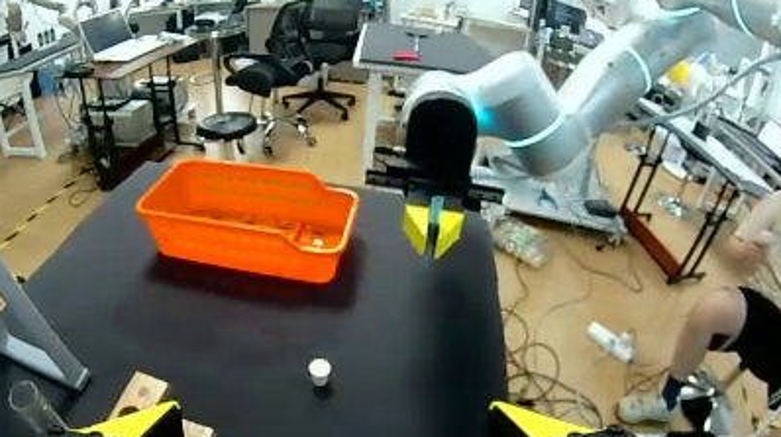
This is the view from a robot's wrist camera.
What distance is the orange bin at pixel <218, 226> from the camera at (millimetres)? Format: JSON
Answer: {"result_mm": 508}
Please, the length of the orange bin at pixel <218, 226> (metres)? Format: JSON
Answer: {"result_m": 0.314}
